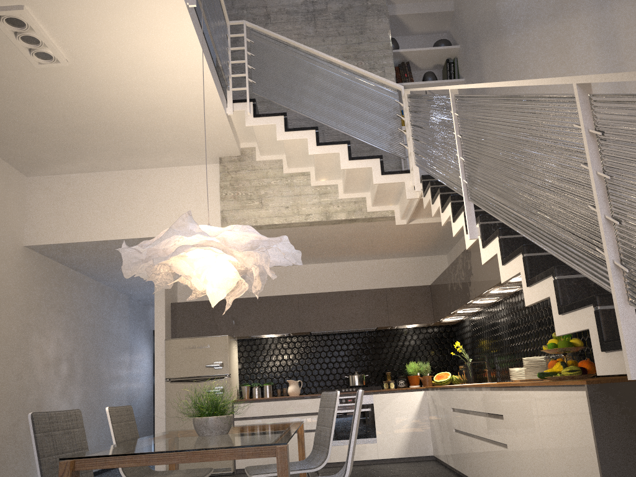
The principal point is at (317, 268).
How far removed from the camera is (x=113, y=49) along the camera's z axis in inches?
164

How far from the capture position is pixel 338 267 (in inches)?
313

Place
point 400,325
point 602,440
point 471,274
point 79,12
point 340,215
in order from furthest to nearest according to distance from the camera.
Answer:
point 400,325 > point 340,215 > point 471,274 > point 79,12 > point 602,440

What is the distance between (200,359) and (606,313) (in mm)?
5745

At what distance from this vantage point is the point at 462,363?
7.43 meters

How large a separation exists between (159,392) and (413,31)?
5.63 m

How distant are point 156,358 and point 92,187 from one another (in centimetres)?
229

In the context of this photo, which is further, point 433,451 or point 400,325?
point 400,325

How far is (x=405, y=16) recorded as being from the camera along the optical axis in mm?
6746

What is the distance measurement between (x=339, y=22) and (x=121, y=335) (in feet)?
19.1

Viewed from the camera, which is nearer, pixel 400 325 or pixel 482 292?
pixel 482 292

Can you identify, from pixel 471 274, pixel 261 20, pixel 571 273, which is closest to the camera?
pixel 571 273

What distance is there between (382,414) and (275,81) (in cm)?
417

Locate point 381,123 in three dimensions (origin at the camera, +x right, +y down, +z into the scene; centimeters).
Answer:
(60, -138, 523)

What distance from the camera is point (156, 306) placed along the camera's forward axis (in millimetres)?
7234

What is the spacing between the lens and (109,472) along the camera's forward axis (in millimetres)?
7771

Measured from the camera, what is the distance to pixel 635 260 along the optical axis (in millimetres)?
1601

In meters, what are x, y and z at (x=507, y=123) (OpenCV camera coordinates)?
(0.88, -0.67, 2.55)

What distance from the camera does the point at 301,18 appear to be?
650 cm

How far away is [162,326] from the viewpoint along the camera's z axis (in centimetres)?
717

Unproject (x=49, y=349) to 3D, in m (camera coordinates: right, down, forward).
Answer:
(-3.20, 0.97, 6.55)

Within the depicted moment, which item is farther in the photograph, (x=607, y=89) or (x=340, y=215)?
(x=340, y=215)

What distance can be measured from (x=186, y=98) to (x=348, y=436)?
14.4ft
